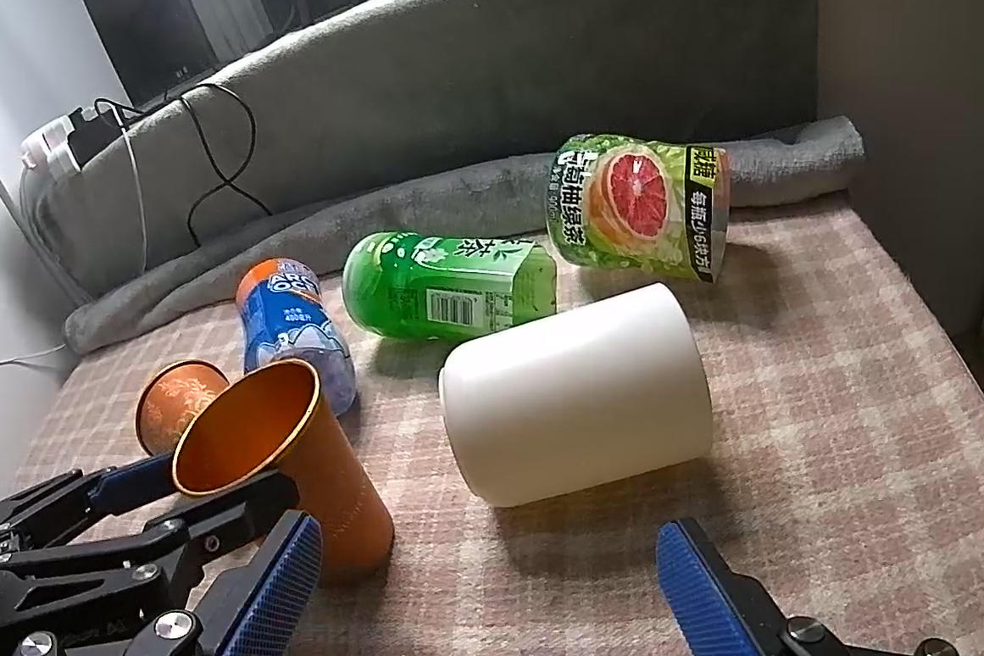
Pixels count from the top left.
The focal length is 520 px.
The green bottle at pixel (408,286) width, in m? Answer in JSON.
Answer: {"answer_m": 0.055}
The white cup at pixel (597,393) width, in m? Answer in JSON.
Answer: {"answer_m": 0.065}
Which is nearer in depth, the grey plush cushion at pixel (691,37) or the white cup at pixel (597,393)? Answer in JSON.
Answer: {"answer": "white cup"}
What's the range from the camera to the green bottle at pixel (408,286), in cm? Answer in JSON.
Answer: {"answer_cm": 27.8}
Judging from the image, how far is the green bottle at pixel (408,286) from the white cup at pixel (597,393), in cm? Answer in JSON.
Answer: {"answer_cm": 14.2}
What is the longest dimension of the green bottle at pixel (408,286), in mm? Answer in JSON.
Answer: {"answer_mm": 122}
